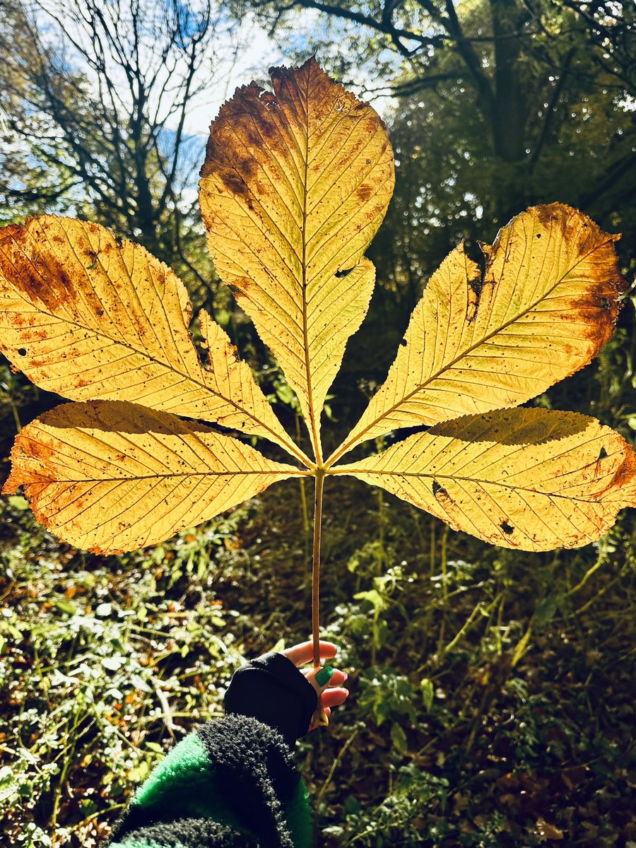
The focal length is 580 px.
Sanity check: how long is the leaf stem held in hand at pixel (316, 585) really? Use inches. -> ~7.0 inches
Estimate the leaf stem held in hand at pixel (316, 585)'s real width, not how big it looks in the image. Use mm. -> ~5 millimeters
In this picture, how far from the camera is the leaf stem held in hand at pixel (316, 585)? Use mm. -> ~394 millimeters
